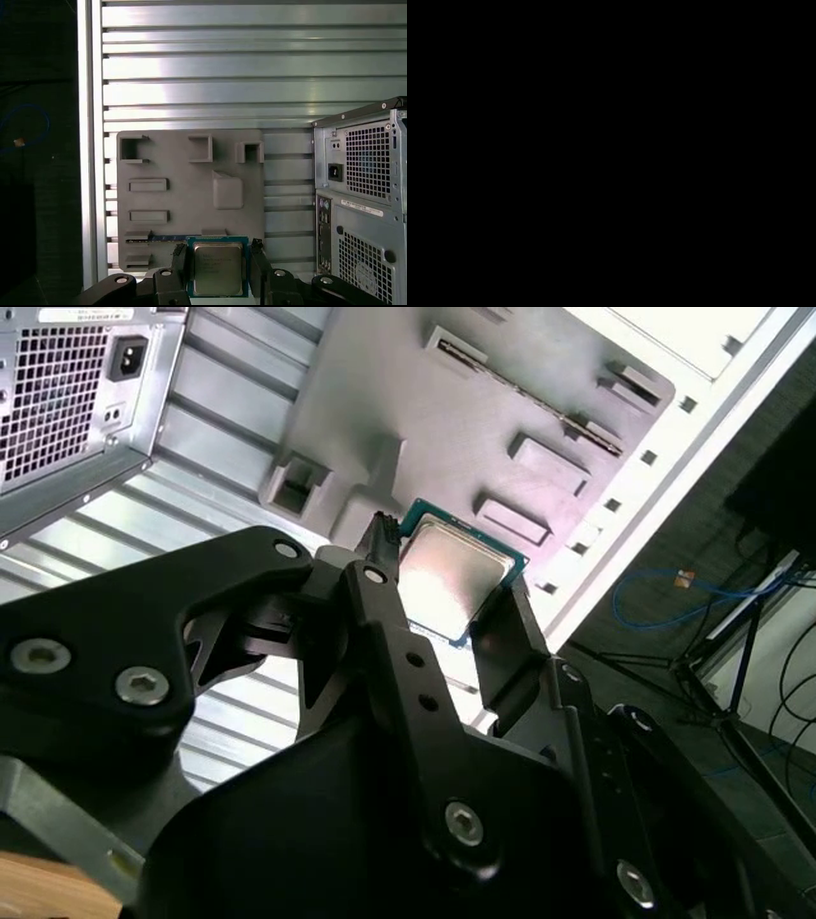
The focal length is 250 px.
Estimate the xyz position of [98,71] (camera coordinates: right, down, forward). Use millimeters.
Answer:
(-159, -129, 381)

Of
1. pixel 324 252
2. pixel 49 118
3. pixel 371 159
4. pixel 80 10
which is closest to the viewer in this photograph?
pixel 371 159

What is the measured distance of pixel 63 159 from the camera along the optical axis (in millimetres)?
1216

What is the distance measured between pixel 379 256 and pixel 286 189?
15.7 centimetres

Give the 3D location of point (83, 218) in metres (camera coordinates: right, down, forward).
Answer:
(-0.180, 0.095, 0.379)

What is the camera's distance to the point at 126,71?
1.256 ft

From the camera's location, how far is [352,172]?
30.7cm

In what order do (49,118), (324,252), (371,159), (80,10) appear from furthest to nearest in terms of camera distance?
(49,118) → (80,10) → (324,252) → (371,159)

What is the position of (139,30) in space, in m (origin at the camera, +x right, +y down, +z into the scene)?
(-0.096, -0.192, 0.383)

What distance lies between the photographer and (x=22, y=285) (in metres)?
1.214

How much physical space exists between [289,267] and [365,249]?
5.81 inches

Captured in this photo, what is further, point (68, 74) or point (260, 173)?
point (68, 74)

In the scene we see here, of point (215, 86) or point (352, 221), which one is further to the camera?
point (215, 86)

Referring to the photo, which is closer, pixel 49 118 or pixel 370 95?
pixel 370 95

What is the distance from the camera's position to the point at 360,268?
27.5 centimetres

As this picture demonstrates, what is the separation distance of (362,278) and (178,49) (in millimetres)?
382

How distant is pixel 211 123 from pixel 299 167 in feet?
0.493

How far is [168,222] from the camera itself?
0.375 m

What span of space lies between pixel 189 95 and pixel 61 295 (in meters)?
1.315

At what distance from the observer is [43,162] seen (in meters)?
1.215

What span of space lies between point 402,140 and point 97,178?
0.375 m

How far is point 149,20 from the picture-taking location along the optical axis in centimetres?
38.2

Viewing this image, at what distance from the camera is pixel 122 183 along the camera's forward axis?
1.229ft
